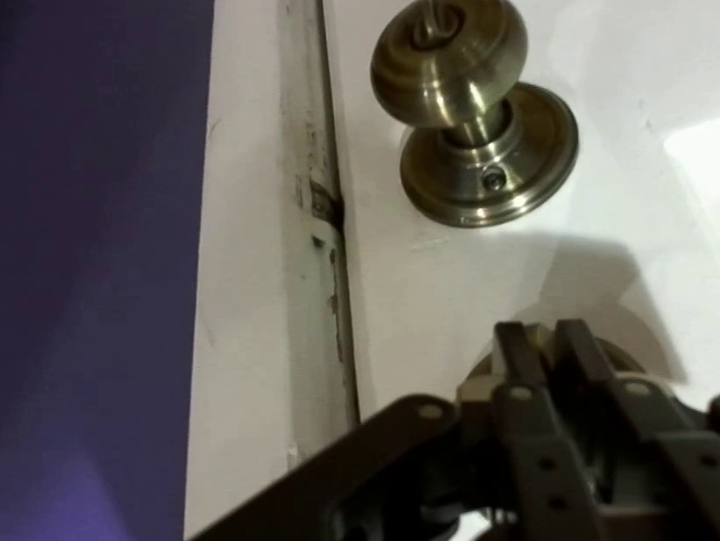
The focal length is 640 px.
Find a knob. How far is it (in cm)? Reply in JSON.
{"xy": [488, 155], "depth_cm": 22.6}
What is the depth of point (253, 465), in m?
0.193
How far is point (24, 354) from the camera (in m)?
0.279
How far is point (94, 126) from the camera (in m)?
0.345
